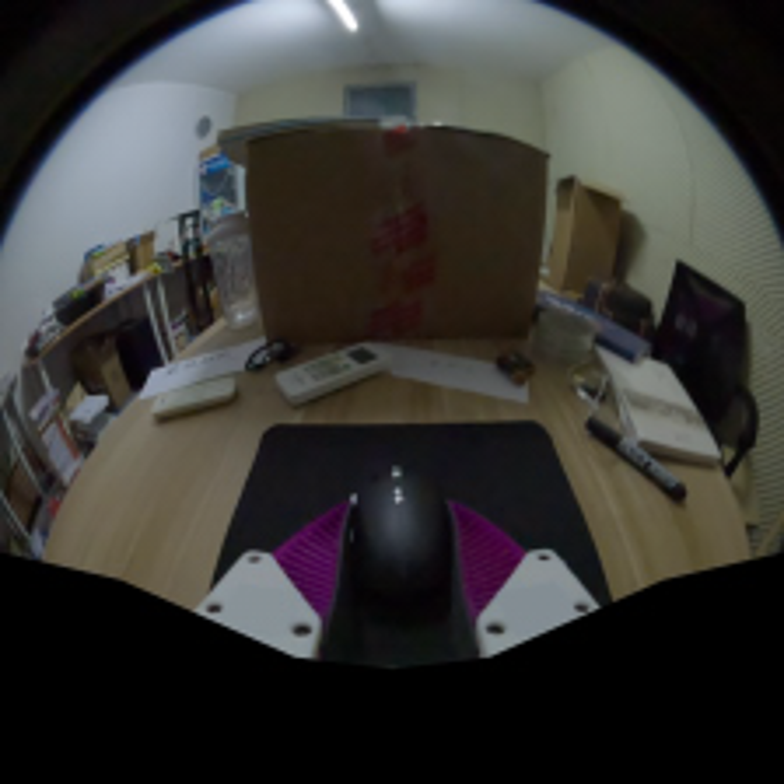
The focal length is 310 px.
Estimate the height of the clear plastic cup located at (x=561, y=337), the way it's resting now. 2.0 inches
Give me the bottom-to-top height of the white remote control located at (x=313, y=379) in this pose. 0.7 inches
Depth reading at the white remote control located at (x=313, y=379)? 12.9 inches
